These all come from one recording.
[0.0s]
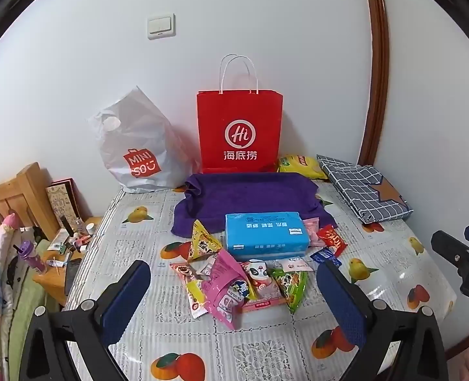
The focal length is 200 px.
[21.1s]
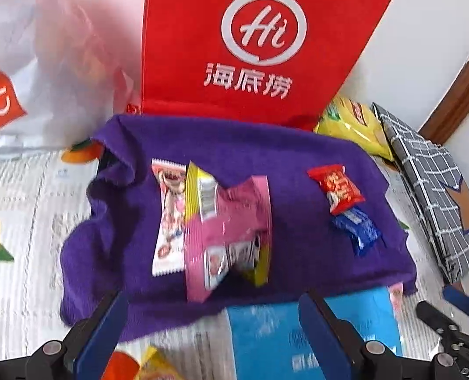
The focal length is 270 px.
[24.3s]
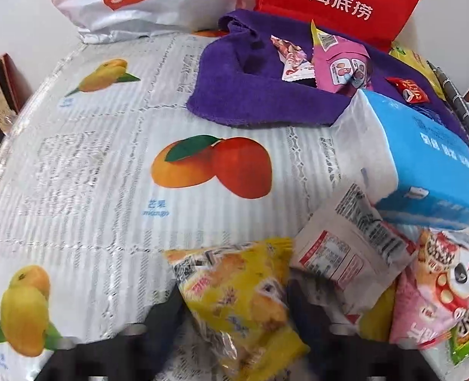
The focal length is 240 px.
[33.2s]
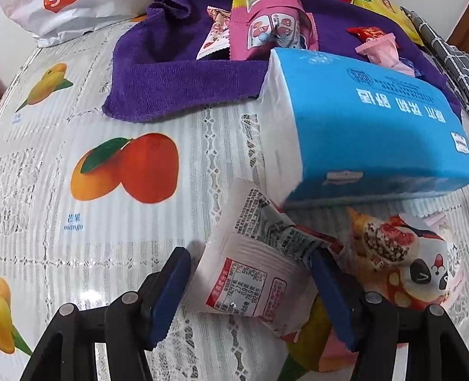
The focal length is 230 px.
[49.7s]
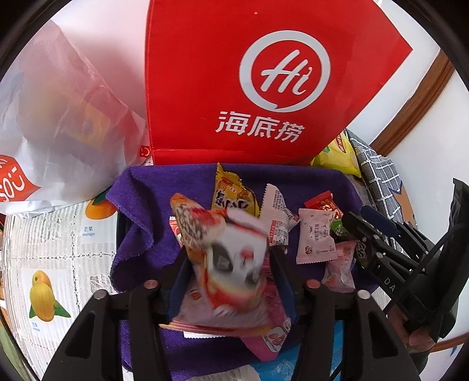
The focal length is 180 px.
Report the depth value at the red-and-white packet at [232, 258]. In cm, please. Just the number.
8.8
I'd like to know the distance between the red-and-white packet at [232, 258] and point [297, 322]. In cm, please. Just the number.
4.6
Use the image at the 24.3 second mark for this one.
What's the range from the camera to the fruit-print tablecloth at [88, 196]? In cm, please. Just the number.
13.8
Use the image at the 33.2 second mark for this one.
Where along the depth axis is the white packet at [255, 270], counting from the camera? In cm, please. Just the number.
10.3
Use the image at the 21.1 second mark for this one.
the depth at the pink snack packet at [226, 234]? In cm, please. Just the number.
18.7
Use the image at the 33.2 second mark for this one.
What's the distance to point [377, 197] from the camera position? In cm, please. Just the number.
11.8
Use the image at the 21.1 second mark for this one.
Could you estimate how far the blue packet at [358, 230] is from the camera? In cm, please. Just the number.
27.9
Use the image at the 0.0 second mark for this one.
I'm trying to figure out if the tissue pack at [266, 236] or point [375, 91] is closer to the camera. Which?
tissue pack at [266, 236]
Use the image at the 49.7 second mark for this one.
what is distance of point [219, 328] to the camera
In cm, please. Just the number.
9.3
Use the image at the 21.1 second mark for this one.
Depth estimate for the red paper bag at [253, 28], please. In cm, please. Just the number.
22.6
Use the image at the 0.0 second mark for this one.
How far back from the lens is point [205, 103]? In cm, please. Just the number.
48.4
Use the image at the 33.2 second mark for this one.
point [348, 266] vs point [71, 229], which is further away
point [71, 229]
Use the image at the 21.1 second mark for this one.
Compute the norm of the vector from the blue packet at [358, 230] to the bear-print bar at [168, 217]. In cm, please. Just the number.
20.5
